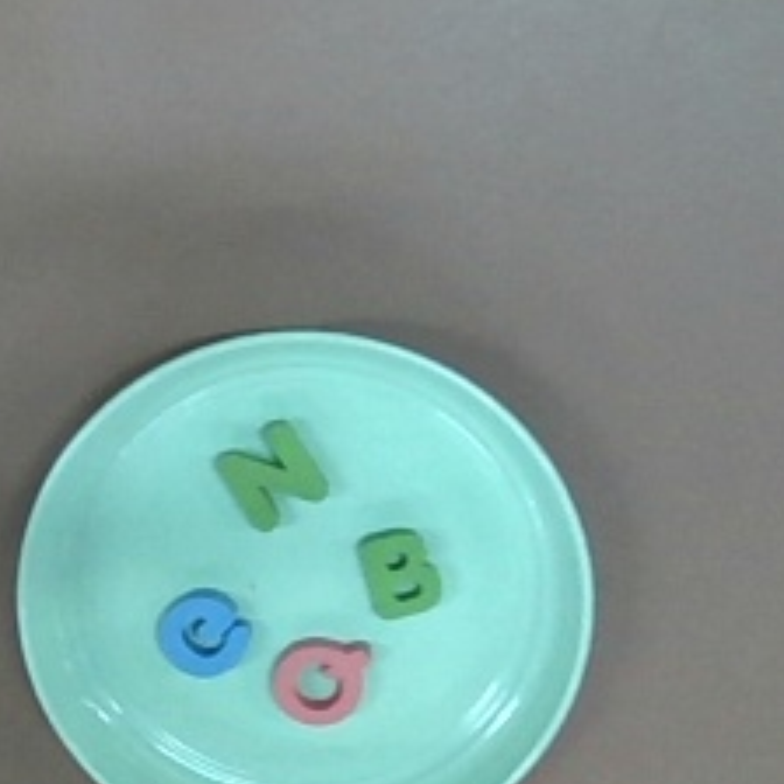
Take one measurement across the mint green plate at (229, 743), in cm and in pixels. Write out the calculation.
True span ≈ 19.8 cm
Edge pixels: (19, 600), (589, 600)
Span in pixels = 589 − 19 = 570 px
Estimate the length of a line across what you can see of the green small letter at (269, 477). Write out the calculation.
True span ≈ 3.0 cm
Edge pixels: (237, 498), (308, 453)
Span in pixels = √((308 − 237)² + (498 − 453)²) = 84 px
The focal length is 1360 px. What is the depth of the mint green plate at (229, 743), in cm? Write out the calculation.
Depth = focal length × true span / span in pixels = 1360 × 19.8 / 570 = 47.2 cm
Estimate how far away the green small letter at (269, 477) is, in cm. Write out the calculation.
Depth = focal length × true span / span in pixels = 1360 × 3.0 / 84 = 48.6 cm
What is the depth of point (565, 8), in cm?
43.1
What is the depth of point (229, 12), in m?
0.436
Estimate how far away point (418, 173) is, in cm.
44.8
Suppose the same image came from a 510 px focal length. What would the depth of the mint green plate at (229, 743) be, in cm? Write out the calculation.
Depth = focal length × true span / span in pixels = 510 × 19.8 / 570 = 17.7 cm
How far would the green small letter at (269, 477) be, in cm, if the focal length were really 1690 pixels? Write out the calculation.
Depth = focal length × true span / span in pixels = 1690 × 3.0 / 84 = 60.4 cm
